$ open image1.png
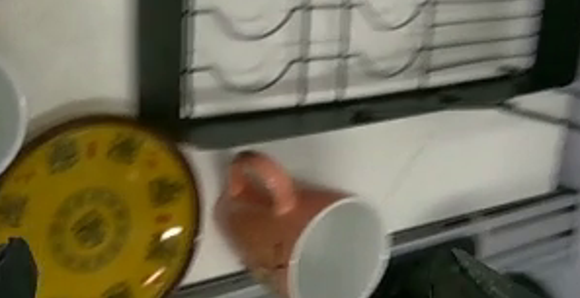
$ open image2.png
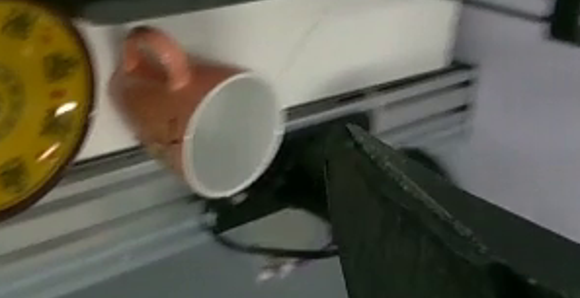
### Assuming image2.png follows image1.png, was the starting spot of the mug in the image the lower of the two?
Yes.

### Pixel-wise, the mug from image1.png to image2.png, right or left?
Left.

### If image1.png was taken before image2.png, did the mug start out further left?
No.

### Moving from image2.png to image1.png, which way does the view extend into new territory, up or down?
Up.

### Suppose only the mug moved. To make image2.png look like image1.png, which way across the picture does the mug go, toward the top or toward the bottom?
Toward the bottom.

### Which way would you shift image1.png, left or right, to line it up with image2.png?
Left.

